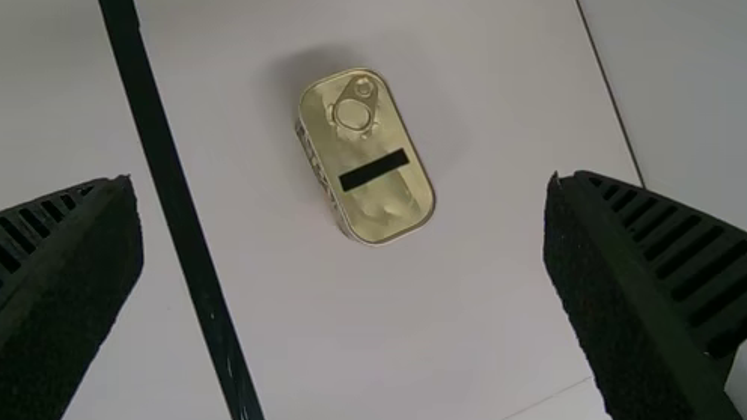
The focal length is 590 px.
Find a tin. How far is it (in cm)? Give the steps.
Pixel: (366, 158)
Edges: (327, 75), (399, 236)
Apparent span = √((399 − 327)² + (236 − 75)²) = 176 px
Actual span ≈ 10.1 cm
Depth = focal length × actual span ÷ apparent span = 590 × 10.1 ÷ 176 = 33.9 cm
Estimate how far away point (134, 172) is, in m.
0.355
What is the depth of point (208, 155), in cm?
36.6
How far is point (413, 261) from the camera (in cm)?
38.6
